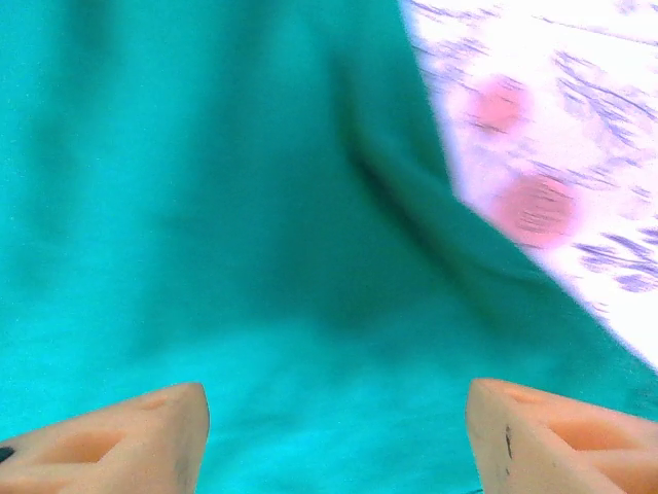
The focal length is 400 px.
If I'm looking through this camera, how far away is the spot at pixel (224,412) (mm)? Digits only.
=> 145
Please report the distance between the lens and the spot at pixel (577,33). Measure in mm. Digits only.
=> 140
I'm wondering how far the spot at pixel (451,336) is from the spot at pixel (577,33). Measure in mm. Digits only.
=> 116
Where along the depth axis is the spot at pixel (489,238), counting from the camera (mm)? Digits only.
=> 141
Determine the distance from the spot at pixel (331,442) to the spot at pixel (402,89). Measure in mm. Digits only.
=> 130
